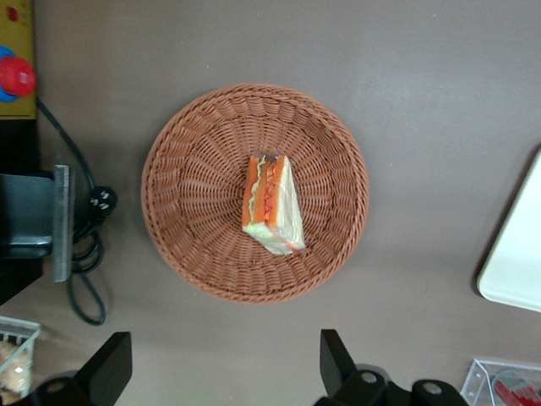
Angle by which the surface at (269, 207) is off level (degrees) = 62
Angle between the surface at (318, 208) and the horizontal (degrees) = 5
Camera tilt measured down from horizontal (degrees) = 75
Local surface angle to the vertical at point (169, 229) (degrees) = 29
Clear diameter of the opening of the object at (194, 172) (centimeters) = 27
